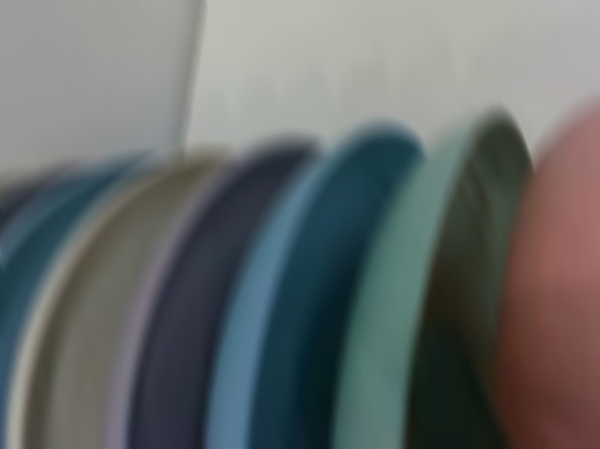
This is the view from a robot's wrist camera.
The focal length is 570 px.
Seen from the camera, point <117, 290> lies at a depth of 8.1 inches.
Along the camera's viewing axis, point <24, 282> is 8.2 inches out.
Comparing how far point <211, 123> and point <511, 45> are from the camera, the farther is point <211, 123>.
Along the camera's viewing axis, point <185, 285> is 6.7 inches out.
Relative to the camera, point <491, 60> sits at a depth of 13.1 inches.
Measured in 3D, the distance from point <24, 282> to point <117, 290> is 1.3 inches.
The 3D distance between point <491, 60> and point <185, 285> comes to 9.6 inches.
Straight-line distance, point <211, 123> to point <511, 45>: 8.1 inches.
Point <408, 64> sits 14.0 inches from the camera.
